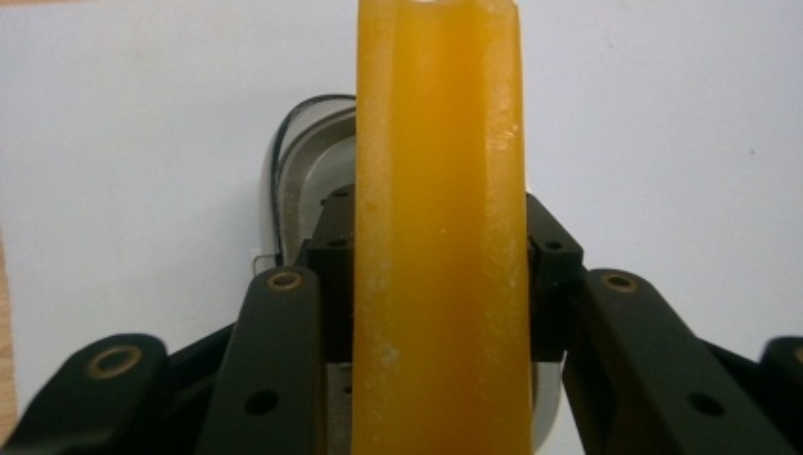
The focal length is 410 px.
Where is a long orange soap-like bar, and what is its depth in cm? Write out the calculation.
Pixel: (442, 330)
Edge pixels: (356, 227), (525, 227)
Span in pixels = 525 - 356 = 169 px
Actual span ≈ 3.1 cm
Depth = focal length * actual span / span in pixels = 410 * 3.1 / 169 = 7.5 cm
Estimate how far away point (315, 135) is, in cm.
14.2
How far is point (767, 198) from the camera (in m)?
0.229
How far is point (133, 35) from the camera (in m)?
0.172
